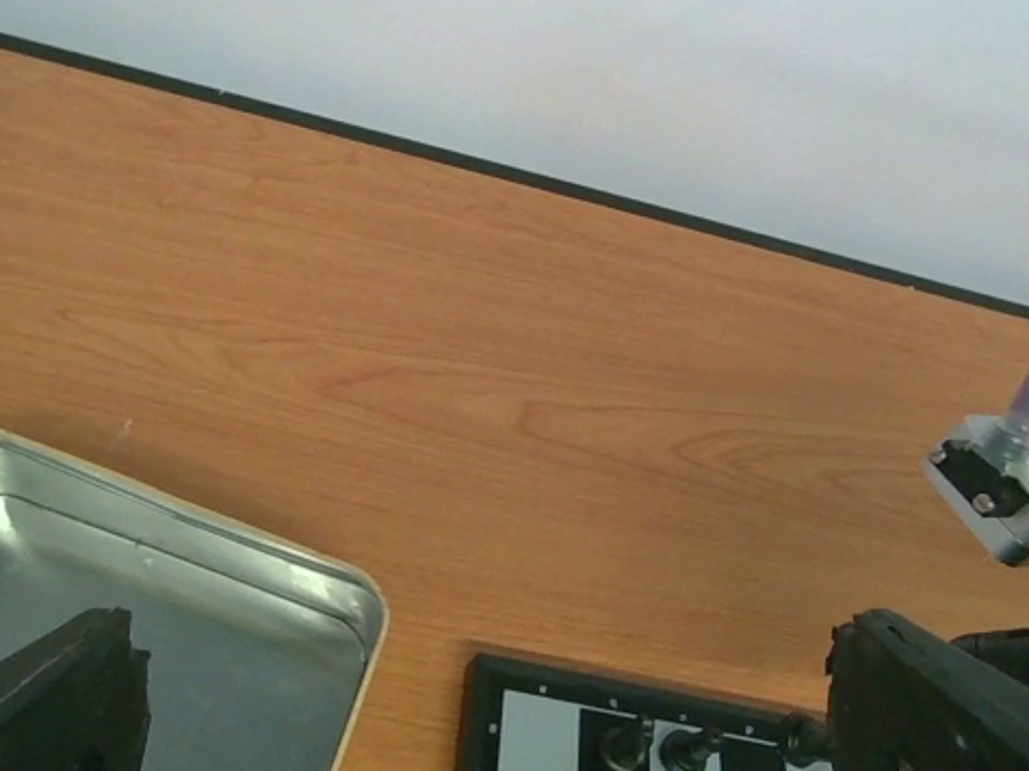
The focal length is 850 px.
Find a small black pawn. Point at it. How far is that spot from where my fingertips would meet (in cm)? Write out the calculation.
Where the fingertips would meet: pixel (490, 667), depth ~ 9.5 cm
Small black pawn: pixel (627, 743), depth ~ 33.9 cm
Ahead = object depth - fingertip depth = 33.9 - 9.5 = 24.4 cm
Right of the fingertips ~ 5.8 cm
Down from the fingertips ~ 12.1 cm
Total distance = sqrt(ahead**2 + right**2 + down**2) = sqrt(24.4**2 + 5.8**2 + 12.1**2) = 27.8 cm
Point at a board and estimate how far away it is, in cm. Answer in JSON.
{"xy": [536, 722], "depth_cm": 34.5}
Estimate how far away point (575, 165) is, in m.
0.62
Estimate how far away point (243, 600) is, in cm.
35.8
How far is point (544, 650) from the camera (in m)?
0.38
